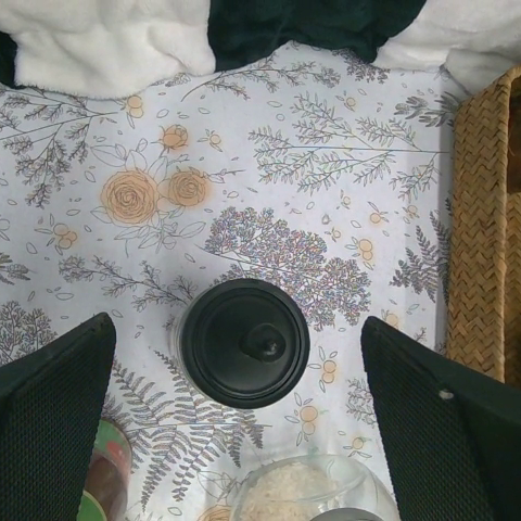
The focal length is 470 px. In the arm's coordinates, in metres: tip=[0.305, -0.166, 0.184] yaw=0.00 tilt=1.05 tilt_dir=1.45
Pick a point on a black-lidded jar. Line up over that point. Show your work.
Black-lidded jar: pixel (232, 339)
Where the gripper would land: (210, 329)
Gap right in the image ≈ 0.011 m
Gap up in the image ≈ -0.005 m
Image right, in the arm's axes = (cos(yaw), sin(yaw)) = (cos(0.00), sin(0.00)) = (1.000, 0.000)
Image up, in the arm's axes = (-sin(yaw), cos(yaw)) = (0.000, 1.000)
Move = gap right · image right + gap up · image up = 0.011 · (1.000, 0.000) + (-0.005) · (0.000, 1.000) = (0.011, -0.005) m
Goal = tip + move = (0.305, -0.166) + (0.011, -0.005) = (0.316, -0.171) m
Distance to move = √(0.011² + (-0.005)²) = 0.012 m
Lined up already (within 0.02 m)? 0.012 < 0.02, so yes
